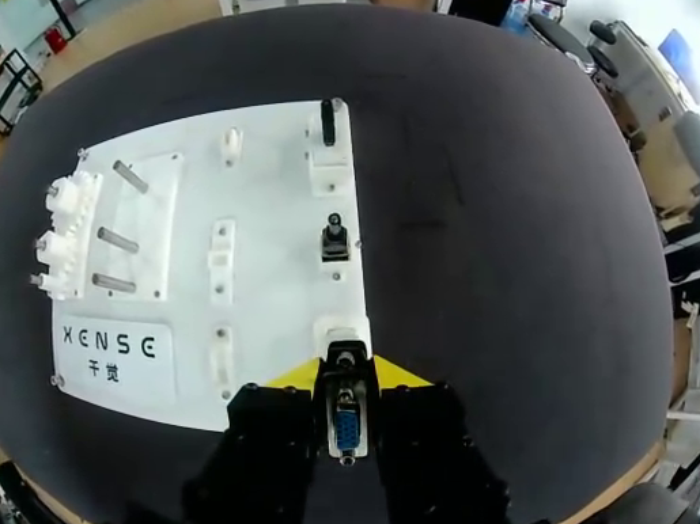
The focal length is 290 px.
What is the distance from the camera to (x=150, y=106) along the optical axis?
0.22 meters

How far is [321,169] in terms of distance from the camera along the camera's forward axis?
18.3 cm

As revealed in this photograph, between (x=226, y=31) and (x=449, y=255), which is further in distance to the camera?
(x=226, y=31)

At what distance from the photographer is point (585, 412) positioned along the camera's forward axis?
0.581 ft

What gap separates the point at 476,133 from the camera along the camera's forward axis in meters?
0.23

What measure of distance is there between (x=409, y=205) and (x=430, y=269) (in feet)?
0.16

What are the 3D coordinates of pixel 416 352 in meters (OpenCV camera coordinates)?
(0.045, 0.061, 0.184)

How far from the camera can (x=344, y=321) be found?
180mm

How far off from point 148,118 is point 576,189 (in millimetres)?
455

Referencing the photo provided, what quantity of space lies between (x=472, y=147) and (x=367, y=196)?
0.365 ft

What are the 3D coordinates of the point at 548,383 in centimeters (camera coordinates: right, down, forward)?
(16.5, 10.3, 18.3)

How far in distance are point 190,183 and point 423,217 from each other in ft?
0.59

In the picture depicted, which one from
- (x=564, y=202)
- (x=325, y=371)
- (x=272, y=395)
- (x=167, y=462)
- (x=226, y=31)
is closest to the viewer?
(x=272, y=395)

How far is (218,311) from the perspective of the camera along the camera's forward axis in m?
0.18

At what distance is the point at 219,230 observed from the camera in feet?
0.61

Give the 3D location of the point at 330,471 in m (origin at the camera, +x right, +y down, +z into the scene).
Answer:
(-0.015, 0.146, 0.161)

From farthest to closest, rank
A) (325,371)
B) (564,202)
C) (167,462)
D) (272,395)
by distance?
(564,202) > (167,462) > (325,371) > (272,395)

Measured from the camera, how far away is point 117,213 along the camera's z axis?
18.1cm

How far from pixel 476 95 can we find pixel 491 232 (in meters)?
0.16

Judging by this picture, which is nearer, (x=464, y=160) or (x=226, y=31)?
(x=464, y=160)

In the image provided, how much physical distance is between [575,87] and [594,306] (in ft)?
1.13

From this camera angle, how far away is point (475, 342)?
0.19 m

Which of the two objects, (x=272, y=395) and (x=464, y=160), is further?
(x=464, y=160)
